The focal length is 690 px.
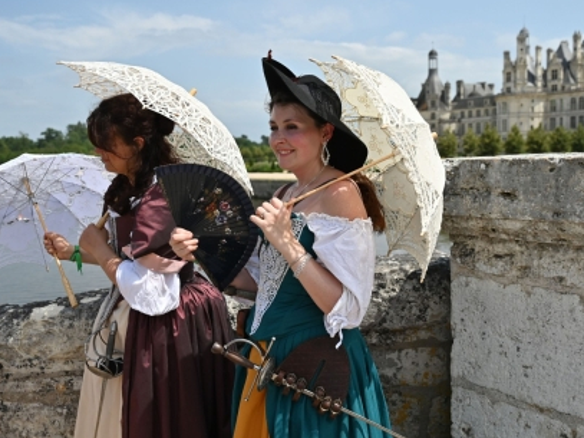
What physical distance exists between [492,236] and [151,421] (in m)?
1.21

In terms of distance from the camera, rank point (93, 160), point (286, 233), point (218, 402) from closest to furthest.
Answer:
point (286, 233), point (218, 402), point (93, 160)

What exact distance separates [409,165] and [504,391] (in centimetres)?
88

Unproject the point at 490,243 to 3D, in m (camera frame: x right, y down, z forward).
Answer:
(0.63, 0.08, 2.17)

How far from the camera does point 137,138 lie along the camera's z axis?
7.47 feet

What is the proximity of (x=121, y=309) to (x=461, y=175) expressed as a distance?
1.17 m

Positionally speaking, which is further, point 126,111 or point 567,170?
point 126,111

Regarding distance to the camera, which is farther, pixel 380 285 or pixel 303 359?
pixel 380 285

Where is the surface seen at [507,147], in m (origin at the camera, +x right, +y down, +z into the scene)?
(20.72, -6.91, 65.73)

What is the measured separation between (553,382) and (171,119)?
4.68 ft

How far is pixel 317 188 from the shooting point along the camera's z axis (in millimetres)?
1845

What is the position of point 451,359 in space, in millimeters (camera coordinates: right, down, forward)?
(562, 496, 2406)

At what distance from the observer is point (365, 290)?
1.85 m

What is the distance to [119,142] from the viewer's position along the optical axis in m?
2.27

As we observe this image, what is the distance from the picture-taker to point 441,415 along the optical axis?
259cm

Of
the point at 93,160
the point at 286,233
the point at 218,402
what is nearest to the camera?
the point at 286,233

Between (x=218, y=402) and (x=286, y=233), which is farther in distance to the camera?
(x=218, y=402)

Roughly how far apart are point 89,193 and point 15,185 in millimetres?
277

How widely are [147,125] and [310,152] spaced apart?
0.61 metres

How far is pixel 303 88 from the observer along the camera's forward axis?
194cm

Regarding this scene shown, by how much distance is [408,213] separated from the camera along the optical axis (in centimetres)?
204

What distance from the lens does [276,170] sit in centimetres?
5941

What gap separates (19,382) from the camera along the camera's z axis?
263 cm
